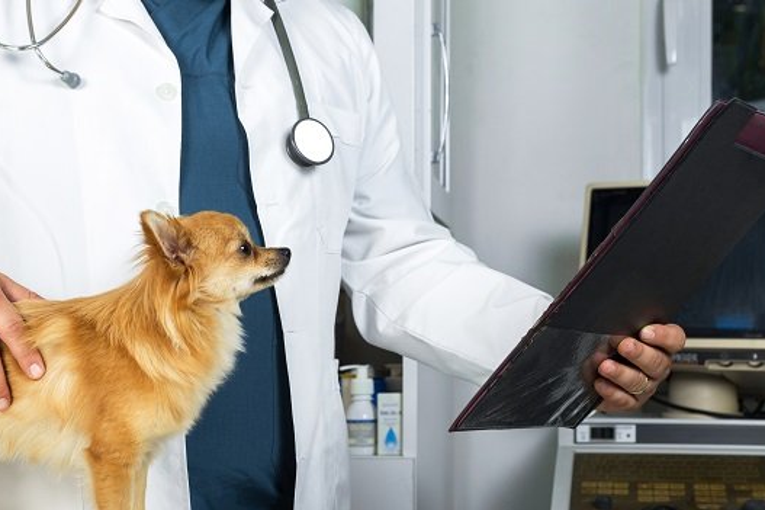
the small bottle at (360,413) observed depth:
2.30 metres
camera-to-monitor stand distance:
2.44 metres
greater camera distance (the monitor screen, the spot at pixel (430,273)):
the monitor screen
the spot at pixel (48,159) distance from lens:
1.70 metres
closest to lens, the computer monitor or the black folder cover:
the black folder cover
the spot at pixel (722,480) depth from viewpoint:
2.19 metres
